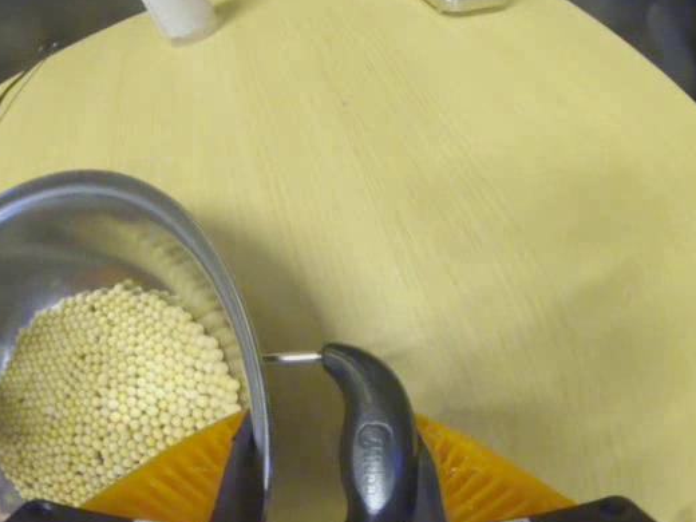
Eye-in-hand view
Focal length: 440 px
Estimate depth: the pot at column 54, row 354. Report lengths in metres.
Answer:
0.200
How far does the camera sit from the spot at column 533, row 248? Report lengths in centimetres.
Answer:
19.9
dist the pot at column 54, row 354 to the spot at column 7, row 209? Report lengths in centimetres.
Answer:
9.7
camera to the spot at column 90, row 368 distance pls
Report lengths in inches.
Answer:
7.6
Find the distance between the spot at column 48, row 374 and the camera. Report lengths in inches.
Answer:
7.7
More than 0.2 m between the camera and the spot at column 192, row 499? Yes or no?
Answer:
no
